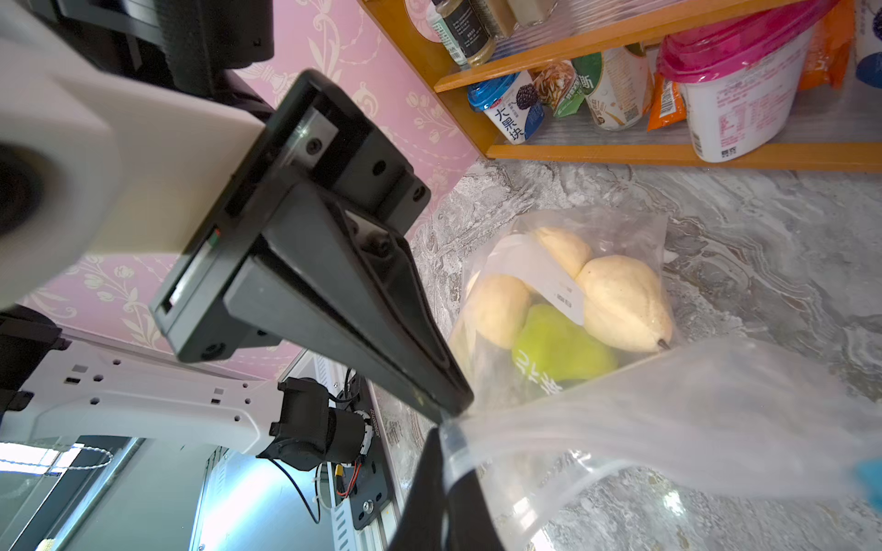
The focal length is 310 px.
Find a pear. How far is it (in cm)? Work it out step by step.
Location: (629, 322)
Endpoints: (584, 312), (664, 297)
Span in the image = √((664 − 584)² + (312 − 297)²) = 81 px
Actual span ≈ 6.2 cm
Depth = focal length × actual span / span in the image = 310 × 6.2 / 81 = 23.7 cm
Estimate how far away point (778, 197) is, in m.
0.27
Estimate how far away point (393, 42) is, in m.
0.41
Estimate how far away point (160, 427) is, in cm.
29.4
